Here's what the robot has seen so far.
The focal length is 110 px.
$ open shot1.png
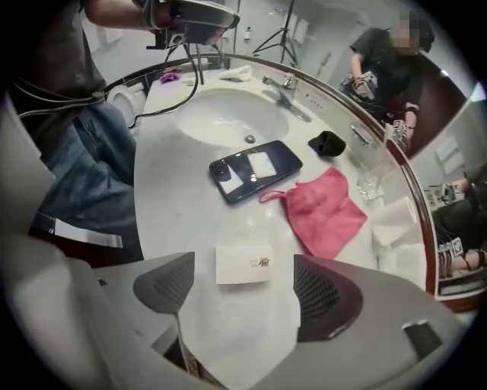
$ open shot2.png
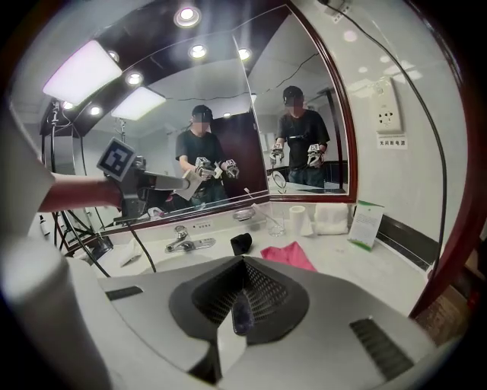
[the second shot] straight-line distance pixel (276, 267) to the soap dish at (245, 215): 17.1 inches.
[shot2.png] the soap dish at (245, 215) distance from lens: 20.3 inches.
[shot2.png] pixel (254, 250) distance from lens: 15.9 inches.
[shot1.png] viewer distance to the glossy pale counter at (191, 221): 6.0 inches.
